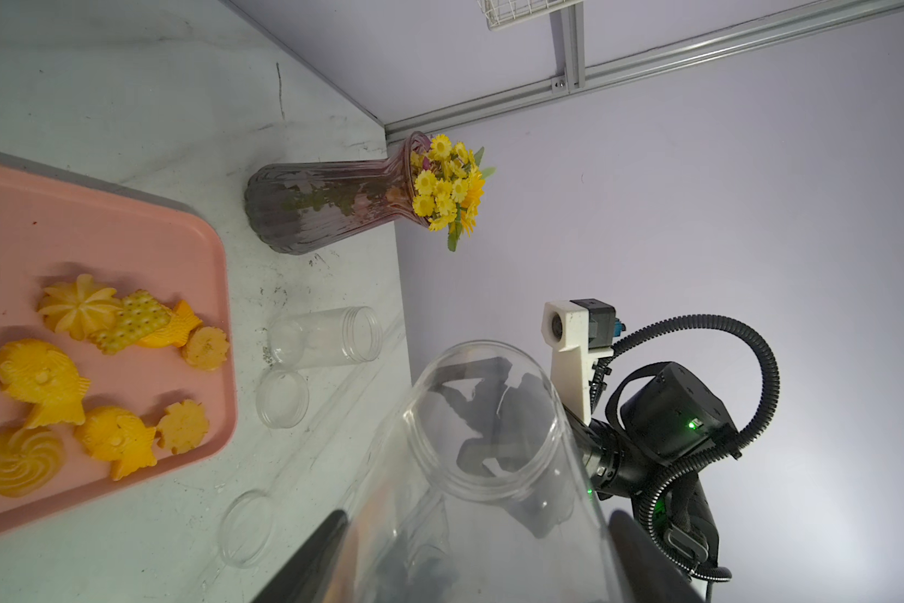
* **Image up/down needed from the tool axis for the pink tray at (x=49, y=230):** up
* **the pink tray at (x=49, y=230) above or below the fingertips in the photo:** above
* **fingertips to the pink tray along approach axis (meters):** 0.204
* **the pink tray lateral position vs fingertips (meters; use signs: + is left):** 0.314
